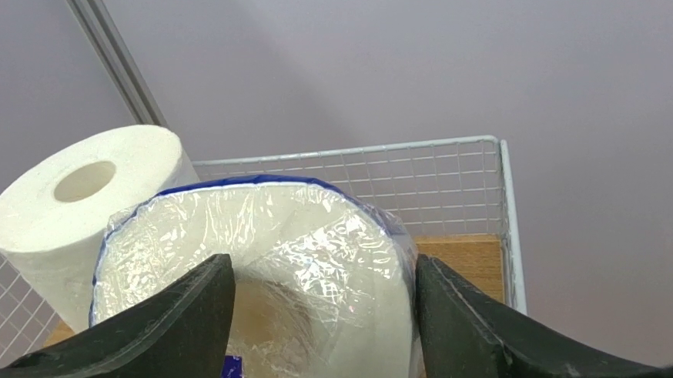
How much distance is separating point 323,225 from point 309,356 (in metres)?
0.037

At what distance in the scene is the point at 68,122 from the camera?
675mm

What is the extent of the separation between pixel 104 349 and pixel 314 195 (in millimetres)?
79

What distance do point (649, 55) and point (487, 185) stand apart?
0.194 metres

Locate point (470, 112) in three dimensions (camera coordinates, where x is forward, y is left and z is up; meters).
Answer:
(0.488, -0.130, 0.074)

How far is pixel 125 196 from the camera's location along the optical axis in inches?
9.52

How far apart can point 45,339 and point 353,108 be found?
37.2 cm

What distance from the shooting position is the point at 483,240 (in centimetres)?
30.6

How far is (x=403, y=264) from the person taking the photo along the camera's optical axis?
0.138 m

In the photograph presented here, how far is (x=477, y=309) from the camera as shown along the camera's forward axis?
9.8cm

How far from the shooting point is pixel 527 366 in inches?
2.61

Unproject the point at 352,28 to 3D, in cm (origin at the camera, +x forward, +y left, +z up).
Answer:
(49.6, -1.5, 15.7)

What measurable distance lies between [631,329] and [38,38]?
2.624 ft

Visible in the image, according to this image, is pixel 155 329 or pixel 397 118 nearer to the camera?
pixel 155 329

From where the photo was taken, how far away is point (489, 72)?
1.485ft

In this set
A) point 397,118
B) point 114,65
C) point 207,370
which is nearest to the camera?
point 207,370

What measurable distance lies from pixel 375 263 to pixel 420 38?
1.213 ft

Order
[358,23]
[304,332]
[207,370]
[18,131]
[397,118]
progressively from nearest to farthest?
[207,370]
[304,332]
[358,23]
[397,118]
[18,131]

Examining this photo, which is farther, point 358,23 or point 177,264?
point 358,23

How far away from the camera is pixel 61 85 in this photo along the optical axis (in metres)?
0.659

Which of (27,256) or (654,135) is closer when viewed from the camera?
(27,256)

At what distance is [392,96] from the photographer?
52.3 cm

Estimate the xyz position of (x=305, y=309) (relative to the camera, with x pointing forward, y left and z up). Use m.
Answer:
(0.140, 0.009, -0.034)
